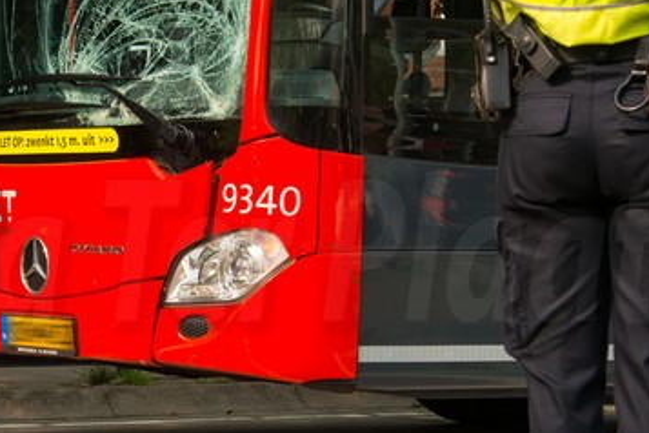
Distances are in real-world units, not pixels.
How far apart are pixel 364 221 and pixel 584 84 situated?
5.74 metres

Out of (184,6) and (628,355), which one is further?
(184,6)

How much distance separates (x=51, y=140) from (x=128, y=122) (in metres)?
0.59

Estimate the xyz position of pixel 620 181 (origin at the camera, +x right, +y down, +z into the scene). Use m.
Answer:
(0.64, -0.08, 7.95)

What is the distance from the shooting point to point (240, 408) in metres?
19.3

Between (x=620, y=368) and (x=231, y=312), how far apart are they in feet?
19.0

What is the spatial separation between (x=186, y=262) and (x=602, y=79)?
6.11 metres

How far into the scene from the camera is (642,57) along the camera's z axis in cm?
795

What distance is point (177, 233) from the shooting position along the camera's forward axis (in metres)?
14.1

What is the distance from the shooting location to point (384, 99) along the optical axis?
13.8 metres

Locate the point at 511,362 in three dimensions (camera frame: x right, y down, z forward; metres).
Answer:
(0.73, 0.57, 14.38)

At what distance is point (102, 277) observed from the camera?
47.6ft

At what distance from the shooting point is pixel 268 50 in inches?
544

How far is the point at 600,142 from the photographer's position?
26.1 ft

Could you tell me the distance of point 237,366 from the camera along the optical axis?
13.8 m

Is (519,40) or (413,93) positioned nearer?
(519,40)

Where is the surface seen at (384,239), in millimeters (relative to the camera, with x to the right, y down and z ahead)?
(225, 85, 13848)

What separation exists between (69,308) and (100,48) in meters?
1.05

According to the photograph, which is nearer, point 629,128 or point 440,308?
point 629,128

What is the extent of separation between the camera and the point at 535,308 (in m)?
8.14

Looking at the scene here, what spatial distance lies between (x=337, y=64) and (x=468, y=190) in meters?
0.77
